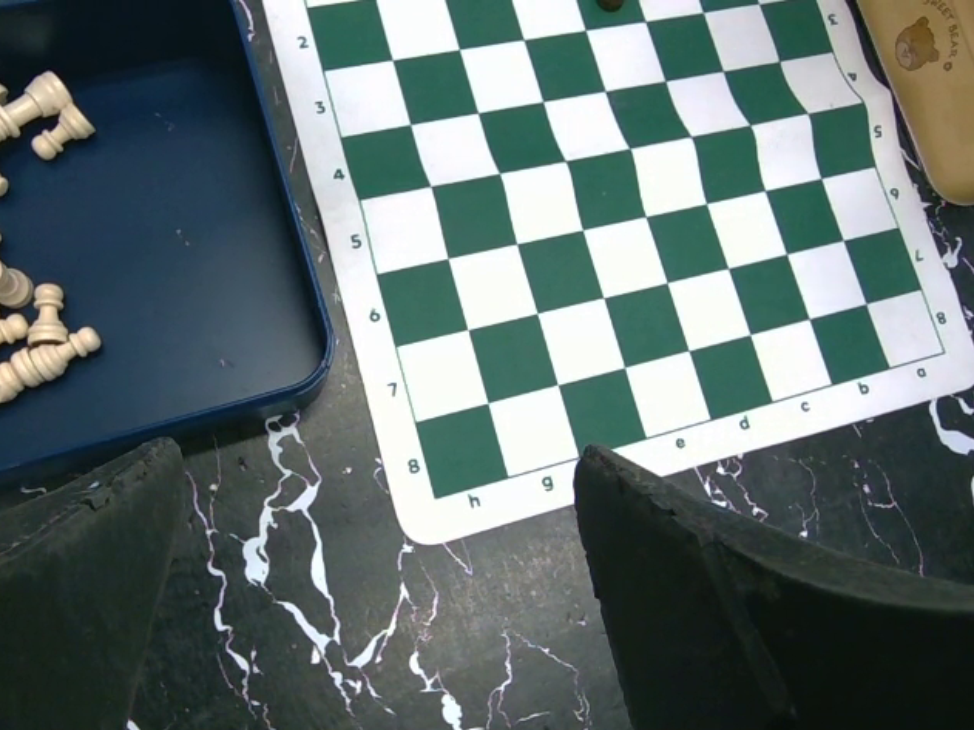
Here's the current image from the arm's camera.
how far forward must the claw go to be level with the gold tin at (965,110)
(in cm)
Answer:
25.2 centimeters.
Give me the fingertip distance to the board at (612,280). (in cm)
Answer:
My estimate: 23.5 centimeters.
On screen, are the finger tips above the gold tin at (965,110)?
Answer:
No.
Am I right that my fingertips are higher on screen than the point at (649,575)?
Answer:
Yes.
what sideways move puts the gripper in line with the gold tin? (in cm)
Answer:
Just about 31.0 centimeters right.
